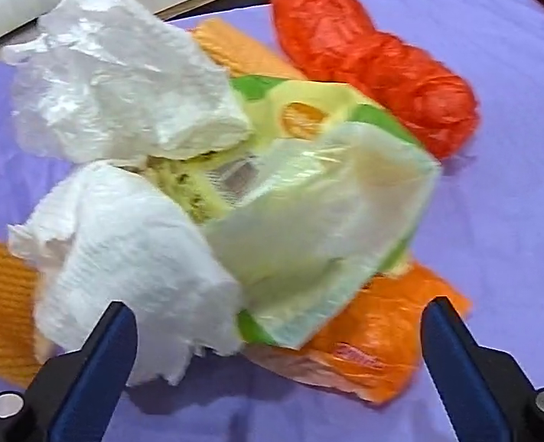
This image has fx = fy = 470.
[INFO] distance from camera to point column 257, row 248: 15.5 centimetres
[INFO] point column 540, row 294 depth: 21.8 centimetres
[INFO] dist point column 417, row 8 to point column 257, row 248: 35.7 centimetres
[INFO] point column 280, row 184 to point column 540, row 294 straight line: 16.4 centimetres
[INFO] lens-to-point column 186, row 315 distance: 14.6 centimetres
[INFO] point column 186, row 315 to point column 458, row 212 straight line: 17.9 centimetres
